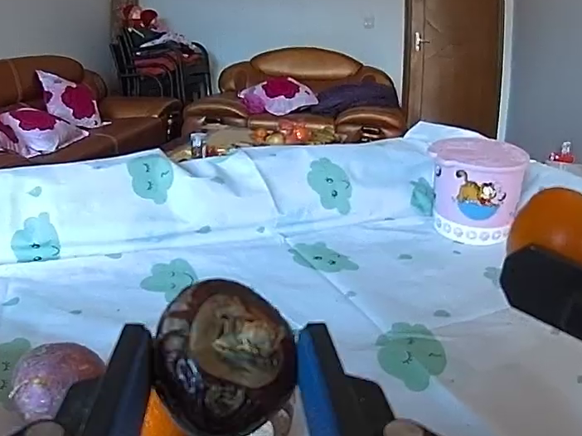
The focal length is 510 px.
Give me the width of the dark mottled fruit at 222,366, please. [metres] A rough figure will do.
~0.04 metres
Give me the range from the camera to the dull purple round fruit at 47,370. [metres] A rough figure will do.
~0.21 metres
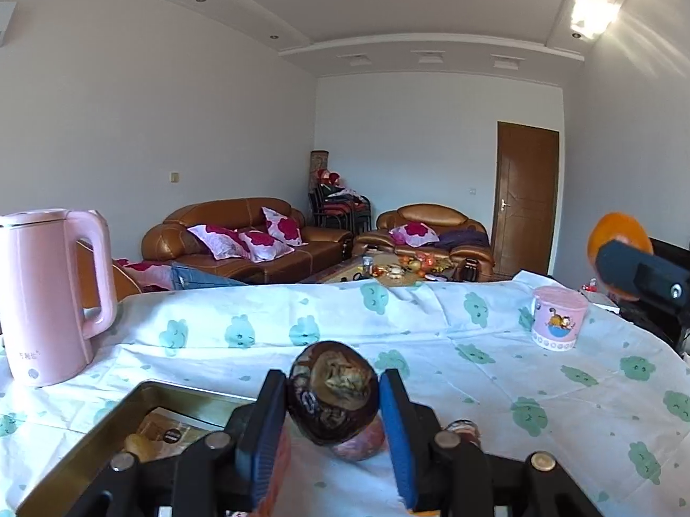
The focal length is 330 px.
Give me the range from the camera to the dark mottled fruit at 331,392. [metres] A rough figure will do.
~0.11 metres
